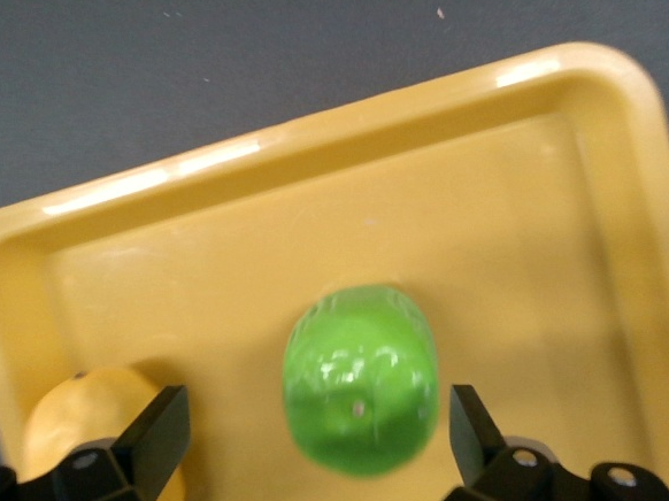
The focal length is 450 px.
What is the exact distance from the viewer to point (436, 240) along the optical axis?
0.219 metres

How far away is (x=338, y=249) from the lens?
0.222 metres

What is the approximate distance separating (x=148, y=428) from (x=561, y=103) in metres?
0.213

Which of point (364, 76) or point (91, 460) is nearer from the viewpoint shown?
point (91, 460)

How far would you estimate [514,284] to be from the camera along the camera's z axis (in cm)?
21.7

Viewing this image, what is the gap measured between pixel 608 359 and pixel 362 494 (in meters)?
0.142

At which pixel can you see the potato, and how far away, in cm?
(78,421), 18.5 cm

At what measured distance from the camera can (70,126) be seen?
0.751ft

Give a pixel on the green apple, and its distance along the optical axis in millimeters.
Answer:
[361, 394], 155 millimeters

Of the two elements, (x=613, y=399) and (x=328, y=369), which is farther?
(x=613, y=399)

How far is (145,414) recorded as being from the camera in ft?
0.422

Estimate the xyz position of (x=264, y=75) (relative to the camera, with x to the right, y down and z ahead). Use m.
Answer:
(-0.035, -0.088, 0.221)

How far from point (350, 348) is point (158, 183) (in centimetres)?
11.6

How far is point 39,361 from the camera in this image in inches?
8.68

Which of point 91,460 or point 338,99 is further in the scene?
point 338,99

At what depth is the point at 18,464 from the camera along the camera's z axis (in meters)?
0.206

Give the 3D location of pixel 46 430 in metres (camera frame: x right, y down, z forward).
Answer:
(-0.120, 0.075, 0.186)

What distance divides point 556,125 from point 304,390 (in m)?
0.168

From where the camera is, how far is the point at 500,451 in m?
0.109
